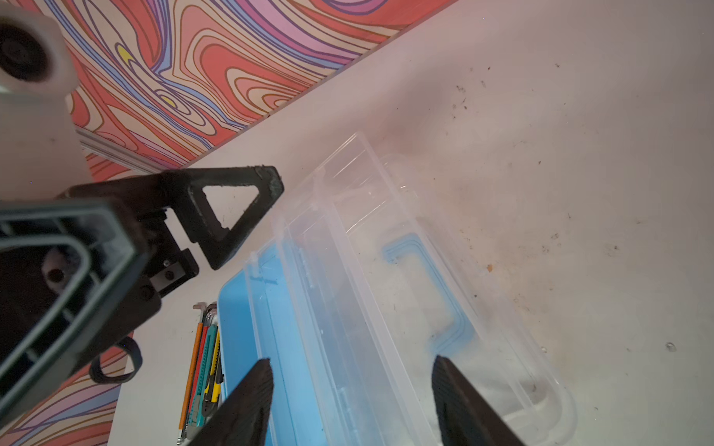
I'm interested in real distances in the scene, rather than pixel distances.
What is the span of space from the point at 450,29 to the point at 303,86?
0.310 m

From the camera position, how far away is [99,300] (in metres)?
0.072

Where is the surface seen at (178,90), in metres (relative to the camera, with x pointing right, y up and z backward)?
(-0.400, 0.278, -0.569)

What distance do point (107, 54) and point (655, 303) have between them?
86.3 centimetres

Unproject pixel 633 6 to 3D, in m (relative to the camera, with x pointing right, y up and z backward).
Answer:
(0.285, 0.209, -0.280)

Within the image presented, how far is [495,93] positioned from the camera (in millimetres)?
328

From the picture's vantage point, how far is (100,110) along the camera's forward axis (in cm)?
60.9

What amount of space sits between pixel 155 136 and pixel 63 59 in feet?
2.325

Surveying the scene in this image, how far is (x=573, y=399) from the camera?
0.215 meters

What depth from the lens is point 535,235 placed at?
26.2 cm

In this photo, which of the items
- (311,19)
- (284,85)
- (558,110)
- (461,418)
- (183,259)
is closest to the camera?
(461,418)

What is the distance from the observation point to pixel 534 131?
29.1 cm

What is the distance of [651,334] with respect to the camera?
0.206m

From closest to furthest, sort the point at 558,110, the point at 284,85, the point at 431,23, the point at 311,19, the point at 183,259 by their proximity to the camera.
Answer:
the point at 183,259
the point at 558,110
the point at 431,23
the point at 311,19
the point at 284,85

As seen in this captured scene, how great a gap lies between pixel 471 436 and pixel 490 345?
0.219 meters

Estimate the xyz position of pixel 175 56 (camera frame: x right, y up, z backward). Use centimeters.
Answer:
(-36.0, 31.0, -50.4)

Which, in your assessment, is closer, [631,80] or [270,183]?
[270,183]

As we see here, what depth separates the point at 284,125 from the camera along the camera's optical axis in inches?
21.41

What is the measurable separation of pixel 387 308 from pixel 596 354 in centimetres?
18.6

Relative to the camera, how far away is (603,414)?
205 mm

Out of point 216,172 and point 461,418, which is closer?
point 461,418

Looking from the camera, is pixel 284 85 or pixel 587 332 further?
pixel 284 85

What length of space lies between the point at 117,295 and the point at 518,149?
0.346 meters
